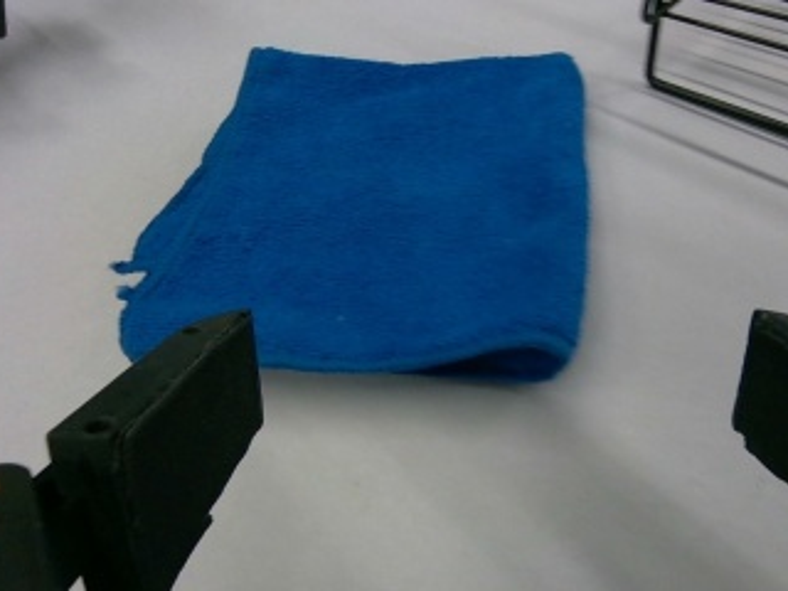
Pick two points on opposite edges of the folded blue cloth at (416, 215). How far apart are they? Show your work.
Real size ≈ 16.2 cm
Opposite edges: (164, 211), (588, 218)
Size in the image = sqrt((588 - 164)^2 + (218 - 211)^2) = 424 px
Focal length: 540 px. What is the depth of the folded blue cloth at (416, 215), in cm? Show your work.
Depth = focal length * real size / size in the image = 540 * 16.2 / 424 = 20.6 cm
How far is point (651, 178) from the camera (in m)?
0.205
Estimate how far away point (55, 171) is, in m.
0.267
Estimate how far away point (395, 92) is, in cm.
24.0
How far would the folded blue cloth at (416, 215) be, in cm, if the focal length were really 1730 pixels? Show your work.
Depth = focal length * real size / size in the image = 1730 * 16.2 / 424 = 66.1 cm
